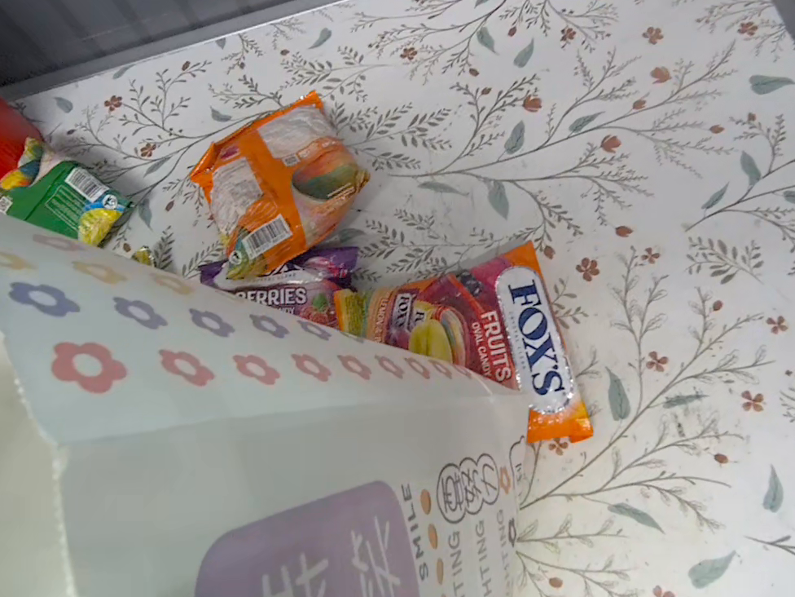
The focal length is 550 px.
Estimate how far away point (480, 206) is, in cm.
44.2
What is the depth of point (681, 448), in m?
0.357
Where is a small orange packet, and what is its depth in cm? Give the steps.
Pixel: (279, 177)
Edge pixels: (216, 224), (343, 145)
Size in pixels = √((343 - 216)² + (224 - 145)²) = 150 px
Real size ≈ 11.6 cm
Depth = focal length × real size / size in pixels = 550 × 11.6 / 150 = 42.5 cm
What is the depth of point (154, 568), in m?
0.085
